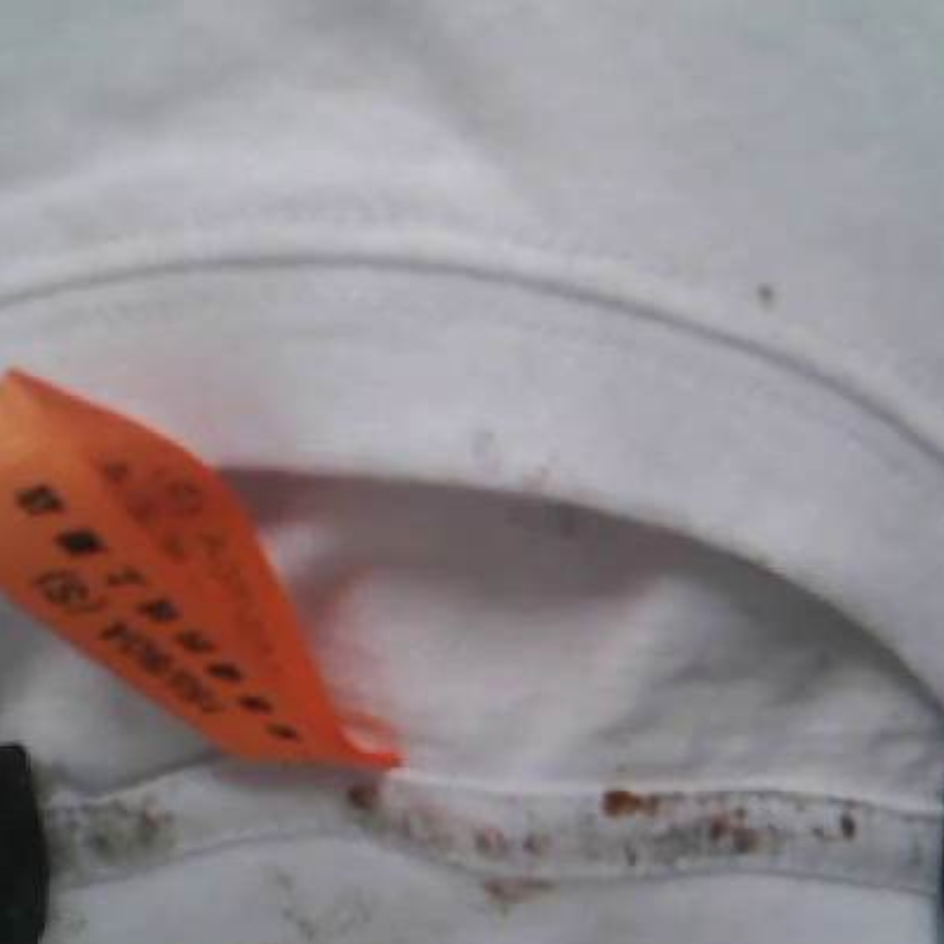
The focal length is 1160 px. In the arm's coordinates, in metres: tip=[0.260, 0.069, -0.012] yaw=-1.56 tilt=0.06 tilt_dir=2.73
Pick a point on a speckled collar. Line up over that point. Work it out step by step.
Speckled collar: pixel (509, 825)
Going straight down, the gripper lands at: (497, 821)
Error right in the image ≈ 0.001 m
Error up in the image ≈ 0.000 m
Image right, in the arm's axes = (cos(yaw), sin(yaw)) = (cos(-1.56), sin(-1.56)) = (0.011, -1.000)
Image up, in the arm's axes = (-sin(yaw), cos(yaw)) = (1.000, 0.011)
Move = error right × image right + error up × image up = 0.001 × (0.011, -1.000) + 0.000 × (1.000, 0.011) = (0.000, -0.001) m
Goal = tip + move = (0.260, 0.069) + (0.000, -0.001) = (0.260, 0.068) m
Length of the move = √(0.000² + (-0.001)²) = 0.001 m
Already lined up (within 0.02 m)? 0.001 < 0.02, so yes
